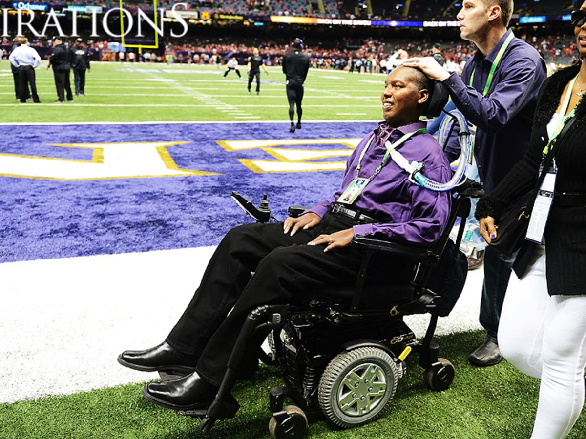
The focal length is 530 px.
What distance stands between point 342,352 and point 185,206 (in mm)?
3774

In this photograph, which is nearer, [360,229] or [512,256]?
[360,229]

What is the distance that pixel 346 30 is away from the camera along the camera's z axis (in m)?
66.4

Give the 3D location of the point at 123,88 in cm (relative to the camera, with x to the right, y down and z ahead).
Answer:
(-640, -496, 1991)

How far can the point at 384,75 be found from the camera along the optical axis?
135ft

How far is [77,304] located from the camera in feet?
11.2

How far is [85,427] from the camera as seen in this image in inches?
88.6

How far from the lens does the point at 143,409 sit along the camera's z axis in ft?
7.91

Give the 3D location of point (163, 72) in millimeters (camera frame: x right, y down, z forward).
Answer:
(-8044, -9135, 32750)

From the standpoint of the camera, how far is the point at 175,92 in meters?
18.7

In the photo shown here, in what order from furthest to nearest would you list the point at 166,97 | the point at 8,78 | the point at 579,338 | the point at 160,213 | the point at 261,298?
the point at 8,78, the point at 166,97, the point at 160,213, the point at 261,298, the point at 579,338

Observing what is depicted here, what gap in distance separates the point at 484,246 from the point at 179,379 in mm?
2999

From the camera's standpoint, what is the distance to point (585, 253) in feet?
5.76

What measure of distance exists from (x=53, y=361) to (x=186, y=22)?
6149 cm

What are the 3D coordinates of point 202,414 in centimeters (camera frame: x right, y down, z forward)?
(-36, 77, 210)

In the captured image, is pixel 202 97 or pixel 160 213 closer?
pixel 160 213

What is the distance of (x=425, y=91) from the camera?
2443 mm

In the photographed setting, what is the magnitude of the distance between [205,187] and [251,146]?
2.82 m

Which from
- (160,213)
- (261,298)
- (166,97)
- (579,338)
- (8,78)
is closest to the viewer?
(579,338)

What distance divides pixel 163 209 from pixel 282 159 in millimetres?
3002

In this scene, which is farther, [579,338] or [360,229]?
[360,229]

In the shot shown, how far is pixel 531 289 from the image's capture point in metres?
1.94

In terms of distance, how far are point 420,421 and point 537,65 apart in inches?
72.4
